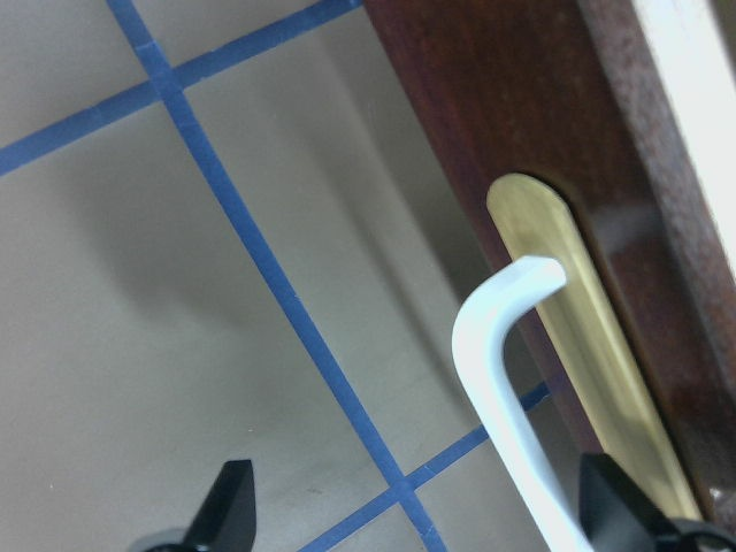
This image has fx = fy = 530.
Q1. Moving the handle located at (510, 293) away from the photo's centre by pulling: which side is the puller on, right or left?
A1. right

Q2. A person stands in front of the camera, facing it. Which of their hands, left or right, is nearer to the brass-coloured plate located at (535, 223)?
A2. left

